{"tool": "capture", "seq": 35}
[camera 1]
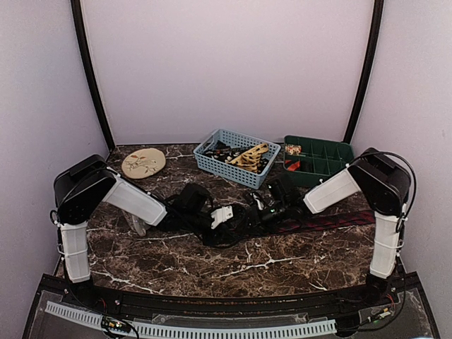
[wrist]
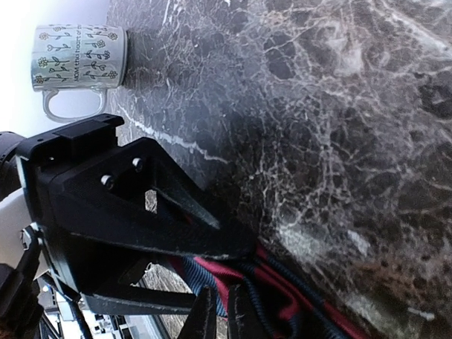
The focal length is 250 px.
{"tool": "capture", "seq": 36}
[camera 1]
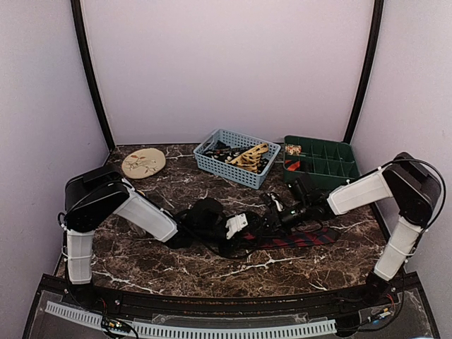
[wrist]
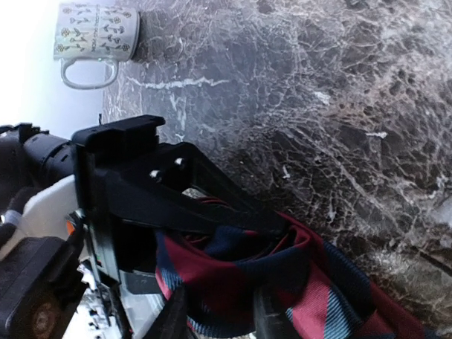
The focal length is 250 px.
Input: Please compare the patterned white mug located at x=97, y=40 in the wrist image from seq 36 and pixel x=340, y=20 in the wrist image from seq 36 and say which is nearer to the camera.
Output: The nearer to the camera, of the patterned white mug located at x=97, y=40 in the wrist image from seq 36 and pixel x=340, y=20 in the wrist image from seq 36, is pixel x=340, y=20 in the wrist image from seq 36.
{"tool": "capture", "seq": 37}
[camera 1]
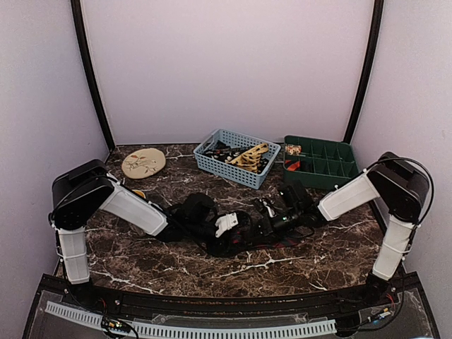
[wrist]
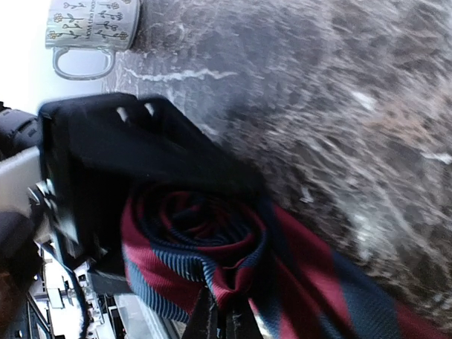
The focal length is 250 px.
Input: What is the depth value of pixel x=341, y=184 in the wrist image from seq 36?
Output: The camera is separated from pixel x=341, y=184 in the wrist image from seq 36 by 9.8 cm.
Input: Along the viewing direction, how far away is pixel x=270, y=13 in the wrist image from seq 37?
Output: The z-distance from the camera to pixel x=270, y=13 in the wrist image from seq 37 is 9.9 cm.
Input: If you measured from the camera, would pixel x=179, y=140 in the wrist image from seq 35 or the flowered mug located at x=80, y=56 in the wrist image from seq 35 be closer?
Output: Measured from the camera, the closer of pixel x=179, y=140 in the wrist image from seq 35 and the flowered mug located at x=80, y=56 in the wrist image from seq 35 is pixel x=179, y=140 in the wrist image from seq 35.
